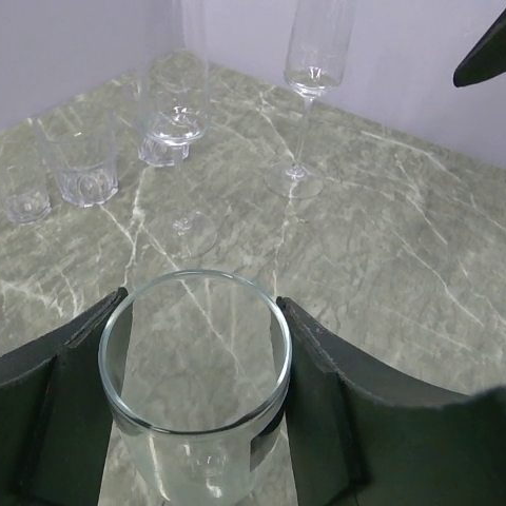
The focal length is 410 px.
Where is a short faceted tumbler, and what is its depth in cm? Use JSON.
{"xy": [196, 345], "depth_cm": 15.7}
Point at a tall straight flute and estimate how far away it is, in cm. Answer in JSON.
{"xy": [173, 89], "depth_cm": 35.3}
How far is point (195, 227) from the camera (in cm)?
45.3
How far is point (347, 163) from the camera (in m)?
0.54
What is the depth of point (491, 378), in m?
0.34
